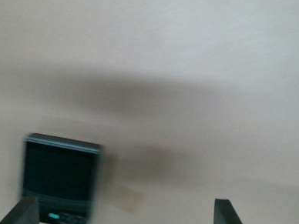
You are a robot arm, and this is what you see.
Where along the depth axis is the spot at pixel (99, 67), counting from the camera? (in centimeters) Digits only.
27.6
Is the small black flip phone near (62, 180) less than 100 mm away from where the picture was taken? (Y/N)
N
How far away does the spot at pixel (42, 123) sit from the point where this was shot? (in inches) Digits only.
11.4
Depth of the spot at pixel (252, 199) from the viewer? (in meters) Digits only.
0.289
